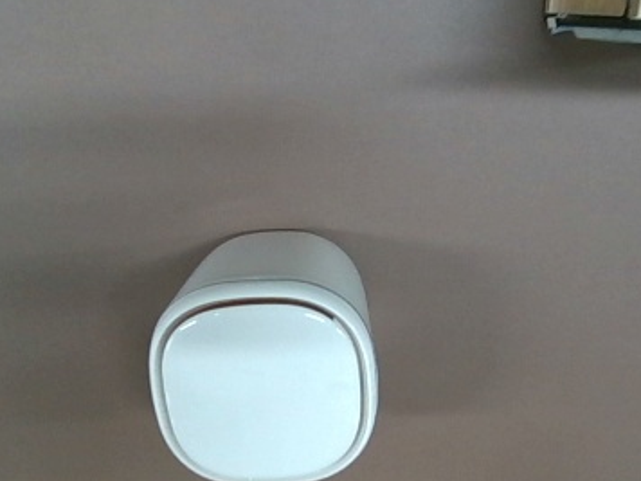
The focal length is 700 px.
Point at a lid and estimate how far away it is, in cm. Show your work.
Location: (261, 381)
Edges: (157, 398), (362, 389)
Apparent size = √((362 - 157)² + (398 - 389)²) = 205 px
True size ≈ 12.2 cm
Depth = focal length × true size / apparent size = 700 × 12.2 / 205 = 41.7 cm
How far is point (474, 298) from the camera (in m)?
0.514
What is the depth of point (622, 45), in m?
0.448
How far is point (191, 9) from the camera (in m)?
0.444
